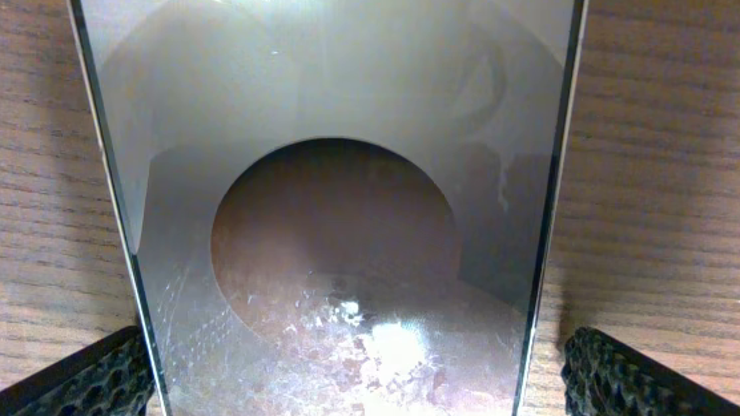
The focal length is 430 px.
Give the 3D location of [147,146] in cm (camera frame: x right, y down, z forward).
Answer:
(-4.0, -1.1, 7.6)

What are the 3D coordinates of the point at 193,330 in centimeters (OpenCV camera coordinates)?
(-3.7, 2.6, 9.0)

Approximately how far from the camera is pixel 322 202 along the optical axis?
0.265 ft

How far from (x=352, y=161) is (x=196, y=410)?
0.07 meters

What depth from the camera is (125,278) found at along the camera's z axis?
8.9 centimetres

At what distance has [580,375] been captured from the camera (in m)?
0.10

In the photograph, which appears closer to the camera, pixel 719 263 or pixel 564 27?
pixel 564 27

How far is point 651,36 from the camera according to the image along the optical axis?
0.07m

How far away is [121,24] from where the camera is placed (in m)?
0.07

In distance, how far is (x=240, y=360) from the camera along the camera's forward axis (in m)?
0.09

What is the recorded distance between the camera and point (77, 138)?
3.05 inches

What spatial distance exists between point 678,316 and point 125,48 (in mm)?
125

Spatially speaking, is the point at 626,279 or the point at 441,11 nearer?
the point at 441,11

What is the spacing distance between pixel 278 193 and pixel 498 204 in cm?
4.2

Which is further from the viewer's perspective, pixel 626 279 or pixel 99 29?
pixel 626 279

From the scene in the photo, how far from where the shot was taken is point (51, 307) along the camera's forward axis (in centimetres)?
9.1

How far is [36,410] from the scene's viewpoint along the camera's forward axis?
0.06 metres

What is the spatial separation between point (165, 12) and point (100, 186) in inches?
1.40

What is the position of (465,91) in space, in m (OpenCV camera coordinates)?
(0.016, -0.020, 0.075)

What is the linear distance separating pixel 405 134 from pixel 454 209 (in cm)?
1.8
